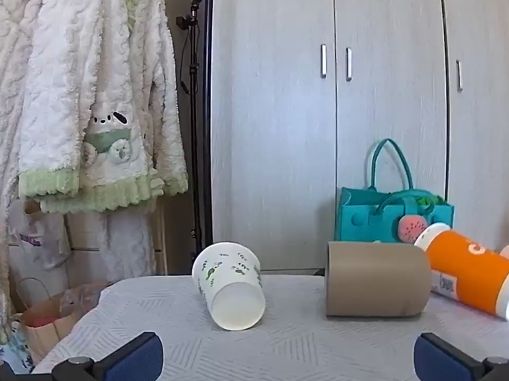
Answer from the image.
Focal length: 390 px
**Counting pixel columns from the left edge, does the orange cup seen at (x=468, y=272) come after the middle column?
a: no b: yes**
b: yes

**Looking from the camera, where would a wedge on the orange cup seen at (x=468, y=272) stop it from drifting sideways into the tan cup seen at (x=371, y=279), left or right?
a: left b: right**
a: left

